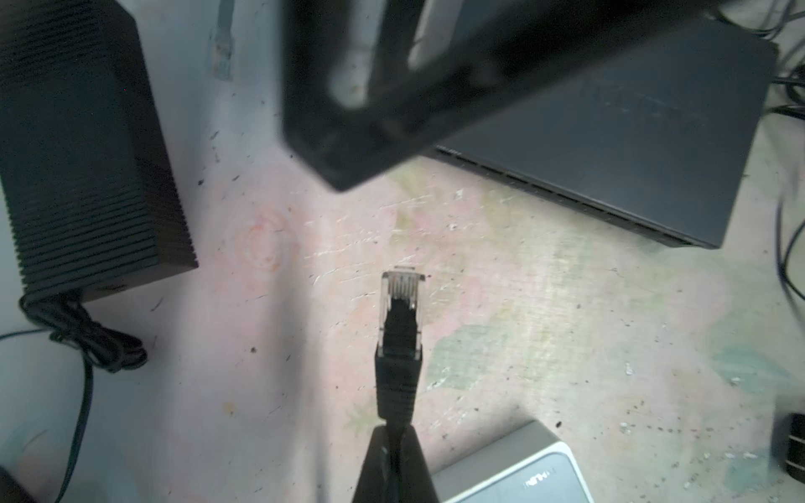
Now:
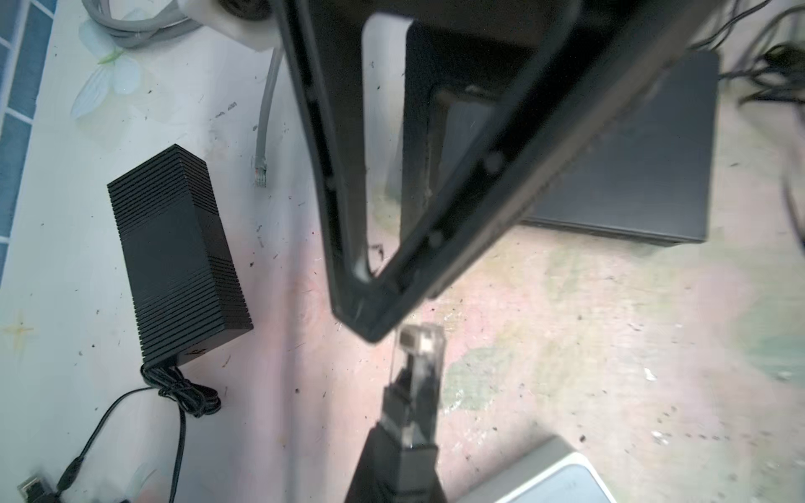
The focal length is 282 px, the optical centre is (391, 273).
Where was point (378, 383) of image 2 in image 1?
[356, 351]
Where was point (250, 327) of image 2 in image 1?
[194, 265]
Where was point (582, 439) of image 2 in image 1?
[558, 425]
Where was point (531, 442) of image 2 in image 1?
[510, 425]
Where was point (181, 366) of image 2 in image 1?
[87, 304]
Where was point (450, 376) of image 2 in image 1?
[439, 351]
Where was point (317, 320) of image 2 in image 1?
[286, 268]
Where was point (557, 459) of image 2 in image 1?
[540, 446]
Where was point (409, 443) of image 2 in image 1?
moved
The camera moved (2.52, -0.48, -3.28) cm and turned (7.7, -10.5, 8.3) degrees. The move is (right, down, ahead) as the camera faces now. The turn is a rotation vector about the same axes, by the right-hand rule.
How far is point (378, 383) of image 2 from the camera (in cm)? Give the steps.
Same point in image 1: (356, 351)
Lens distortion: small
With the camera's turn undone = (356, 351) rotated by (-7.7, 10.5, -8.3) degrees = (422, 394)
Disparity in x = 422 - 378 = 44 px
Pixels from centre = 422 - 391 = 31 px
Depth = (focal length · move right - pixels from centre · move ahead) / disparity = (282 · 2.52 - 31 · (-3.28)) / 44 = (710.64 - (-101.68)) / 44 = 812.32 / 44 = 18.5 cm
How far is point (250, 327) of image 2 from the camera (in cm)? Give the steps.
Same point in image 1: (194, 265)
Lens distortion: small
With the camera's turn undone = (194, 265) rotated by (-7.7, 10.5, -8.3) degrees = (265, 324)
Disparity in x = 265 - 250 = 15 px
Pixels from centre = 265 - 391 = -126 px
Depth = (focal length · move right - pixels from centre · move ahead) / disparity = (282 · 2.52 - (-126) · (-3.28)) / 15 = (710.64 - 413.28) / 15 = 297.36 / 15 = 19.8 cm
